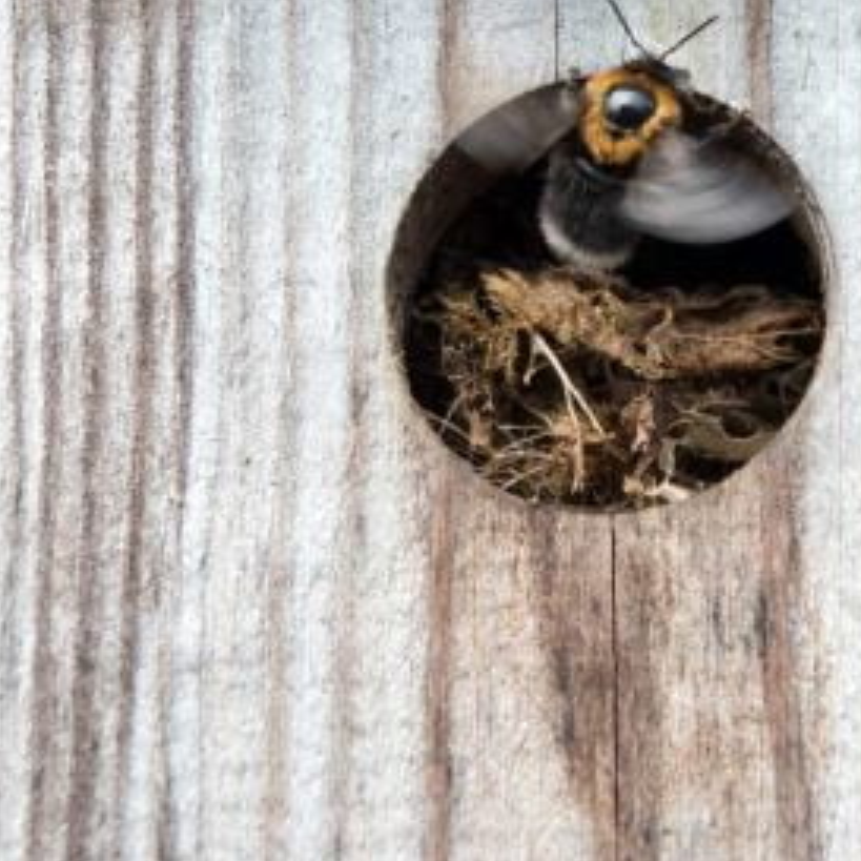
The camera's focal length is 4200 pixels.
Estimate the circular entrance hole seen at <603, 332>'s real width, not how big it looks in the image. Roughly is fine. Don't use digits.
Three centimetres.
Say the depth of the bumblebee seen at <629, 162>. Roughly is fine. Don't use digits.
Thirty-two centimetres.
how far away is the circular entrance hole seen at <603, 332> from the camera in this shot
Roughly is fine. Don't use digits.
Thirty-three centimetres.
